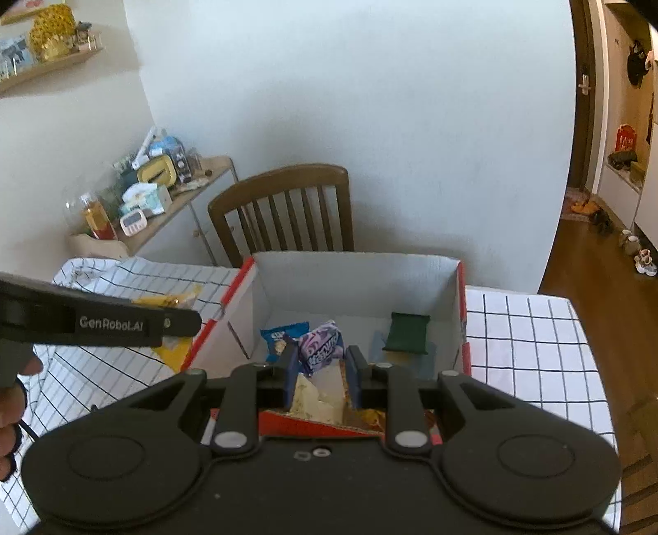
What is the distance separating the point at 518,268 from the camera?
1125 millimetres

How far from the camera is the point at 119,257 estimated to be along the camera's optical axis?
0.70m

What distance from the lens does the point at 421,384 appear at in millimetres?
87

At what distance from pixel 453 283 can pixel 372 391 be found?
1.021 ft

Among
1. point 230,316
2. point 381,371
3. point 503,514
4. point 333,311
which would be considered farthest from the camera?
point 333,311

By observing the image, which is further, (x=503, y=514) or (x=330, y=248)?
(x=330, y=248)

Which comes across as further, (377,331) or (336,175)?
(336,175)

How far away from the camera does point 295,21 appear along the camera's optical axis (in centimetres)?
72.3

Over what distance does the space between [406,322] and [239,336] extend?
8.90 inches

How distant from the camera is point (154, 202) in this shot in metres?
0.83

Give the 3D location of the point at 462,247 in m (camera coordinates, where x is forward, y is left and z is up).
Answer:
(1.146, -0.562, 0.131)

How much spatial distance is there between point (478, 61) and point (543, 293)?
1258mm

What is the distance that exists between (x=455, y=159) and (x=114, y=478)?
1.11m

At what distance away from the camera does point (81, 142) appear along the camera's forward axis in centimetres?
74.7

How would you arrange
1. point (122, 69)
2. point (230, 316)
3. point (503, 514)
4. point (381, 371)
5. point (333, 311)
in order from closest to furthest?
point (503, 514) → point (381, 371) → point (230, 316) → point (333, 311) → point (122, 69)

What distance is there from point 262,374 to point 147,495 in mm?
59

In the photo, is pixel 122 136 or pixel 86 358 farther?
pixel 122 136

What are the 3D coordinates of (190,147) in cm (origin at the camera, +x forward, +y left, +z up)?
(113.8, 57.1, 56.7)

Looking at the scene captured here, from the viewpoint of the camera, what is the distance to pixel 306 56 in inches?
31.81

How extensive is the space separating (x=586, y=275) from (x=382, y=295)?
6.004 ft

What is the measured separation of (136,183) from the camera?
885 mm

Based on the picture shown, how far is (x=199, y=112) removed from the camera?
1.02 metres

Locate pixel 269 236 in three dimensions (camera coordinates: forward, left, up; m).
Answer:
(1.065, 0.190, 0.153)
